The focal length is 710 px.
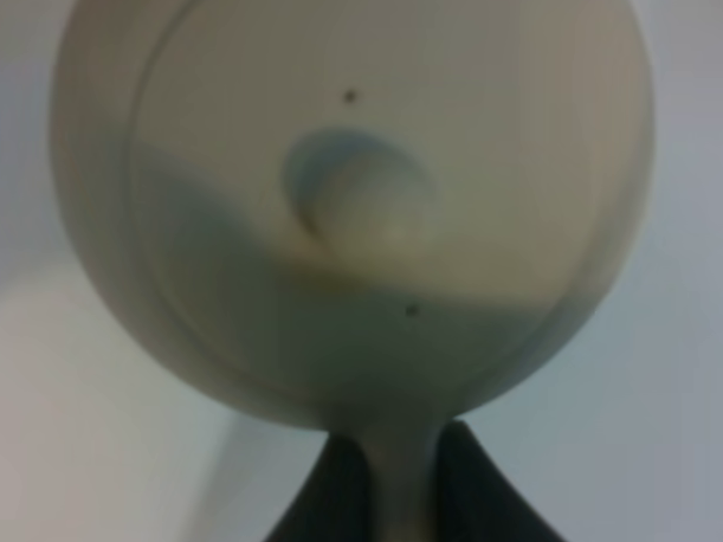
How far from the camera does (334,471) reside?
0.322 ft

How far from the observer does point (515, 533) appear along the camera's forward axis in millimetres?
82

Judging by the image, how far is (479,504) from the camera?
0.09m

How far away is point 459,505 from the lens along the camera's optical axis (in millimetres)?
90

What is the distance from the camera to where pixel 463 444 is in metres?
0.11

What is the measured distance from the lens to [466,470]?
97mm

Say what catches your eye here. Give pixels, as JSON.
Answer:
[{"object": "teapot", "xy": [346, 215]}]

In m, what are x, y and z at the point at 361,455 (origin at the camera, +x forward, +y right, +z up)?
(0.104, 0.000, -0.027)

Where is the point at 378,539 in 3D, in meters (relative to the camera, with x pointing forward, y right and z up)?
(0.106, 0.002, -0.040)

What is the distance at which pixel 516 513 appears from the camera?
87 mm

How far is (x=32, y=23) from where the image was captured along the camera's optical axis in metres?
0.14

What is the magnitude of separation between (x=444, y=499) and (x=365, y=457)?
0.01 m
